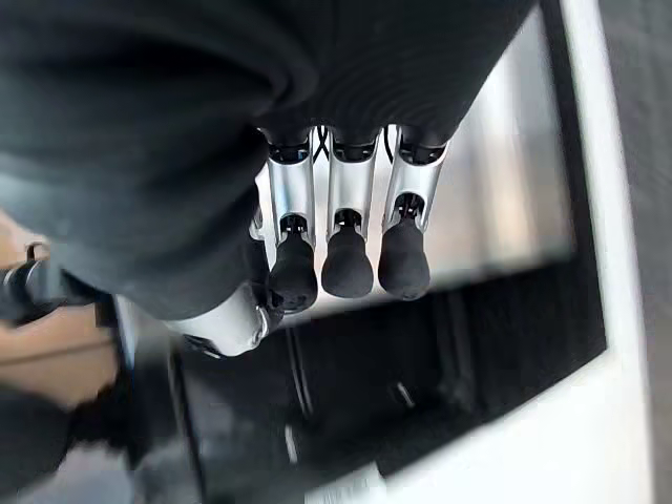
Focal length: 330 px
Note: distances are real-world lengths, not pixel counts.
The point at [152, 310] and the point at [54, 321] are 6.9 cm apart.
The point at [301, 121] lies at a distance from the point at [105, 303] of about 9.7 cm.
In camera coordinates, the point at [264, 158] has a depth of 6.4 cm.
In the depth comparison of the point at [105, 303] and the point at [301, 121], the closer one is the point at [301, 121].
